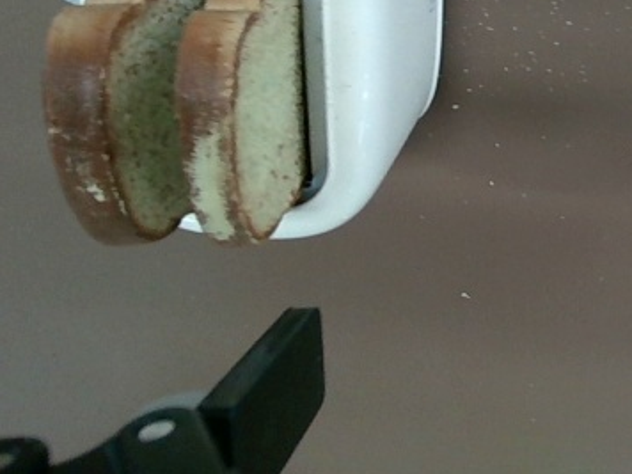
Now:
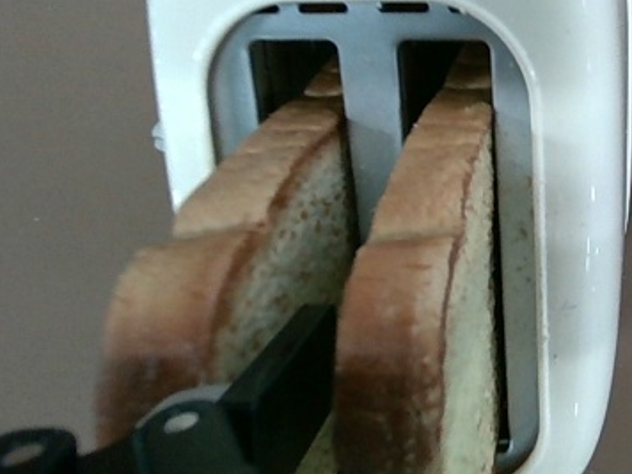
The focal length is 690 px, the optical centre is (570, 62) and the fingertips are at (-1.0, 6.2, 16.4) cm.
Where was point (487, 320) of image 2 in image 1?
[292, 90]
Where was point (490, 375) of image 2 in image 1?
[296, 129]
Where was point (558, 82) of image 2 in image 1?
out of view
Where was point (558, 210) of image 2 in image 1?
[338, 22]
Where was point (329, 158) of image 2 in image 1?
out of view
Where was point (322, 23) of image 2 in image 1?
out of view
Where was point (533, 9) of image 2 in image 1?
out of view
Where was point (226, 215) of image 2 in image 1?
out of view
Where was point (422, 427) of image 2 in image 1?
[222, 97]
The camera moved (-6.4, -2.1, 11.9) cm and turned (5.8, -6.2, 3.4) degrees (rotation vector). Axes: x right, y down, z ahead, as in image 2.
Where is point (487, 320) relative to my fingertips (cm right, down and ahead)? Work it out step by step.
Match in image 1: (292, 90)
Lens distortion: small
Corrected for the turn = (292, 90) rotated by (-5.8, 6.2, -3.4) degrees = (377, 172)
Parallax in y = 172 - 320 = -148 px
Pixels from centre = 172 - 62 = 110 px
Depth = (focal length * move down - pixels from centre * move ahead) / parallax = (690 * (-2.1) - 110 * 11.9) / (-148) = (-1449 - 1309) / (-148) = -2758 / (-148) = 18.6 cm
Right of the camera = (x - centre x) * depth / focal length = (487 - 570) * 18.6 / 690 = -2.2 cm
Down from the camera = (y - centre y) * depth / focal length = (320 - 62) * 18.6 / 690 = 7.0 cm
From the fingertips = (right, down, depth) - fingertips = (-2.2, 7.0, 18.6) - (-1.0, 6.2, 16.4) = (-1.2, 0.8, 2.2) cm
Would the fingertips close on that exact spot? no
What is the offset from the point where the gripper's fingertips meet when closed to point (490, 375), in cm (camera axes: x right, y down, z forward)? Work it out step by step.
Match in image 1: (296, 129)
Lens distortion: small
Corrected for the turn = (296, 129) rotated by (-5.8, 6.2, -3.4) degrees = (382, 211)
Parallax in y = 211 - 375 = -164 px
Pixels from centre = 211 - 62 = 149 px
Depth = (focal length * move down - pixels from centre * move ahead) / parallax = (690 * (-2.1) - 149 * 11.9) / (-164) = (-1449 - 1773.1) / (-164) = -3222.1 / (-164) = 19.6 cm
Right of the camera = (x - centre x) * depth / focal length = (490 - 570) * 19.6 / 690 = -2.3 cm
Down from the camera = (y - centre y) * depth / focal length = (375 - 62) * 19.6 / 690 = 8.9 cm
From the fingertips = (right, down, depth) - fingertips = (-2.3, 8.9, 19.6) - (-1.0, 6.2, 16.4) = (-1.3, 2.7, 3.2) cm
Would the fingertips close on that exact spot? no
